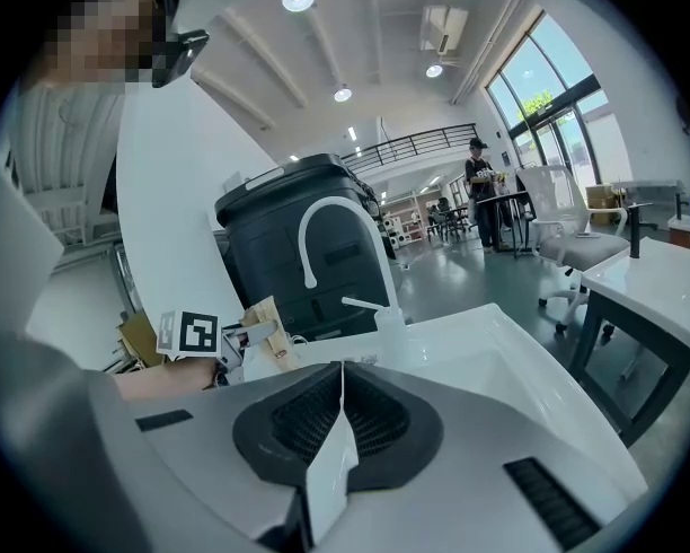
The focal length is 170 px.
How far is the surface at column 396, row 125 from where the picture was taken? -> Approximately 4.10 m.
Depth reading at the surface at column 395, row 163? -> I'd estimate 4.45 m.
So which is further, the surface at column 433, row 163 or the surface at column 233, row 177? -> The surface at column 433, row 163 is deeper.
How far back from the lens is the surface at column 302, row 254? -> The surface at column 302, row 254 sits about 0.40 m away.
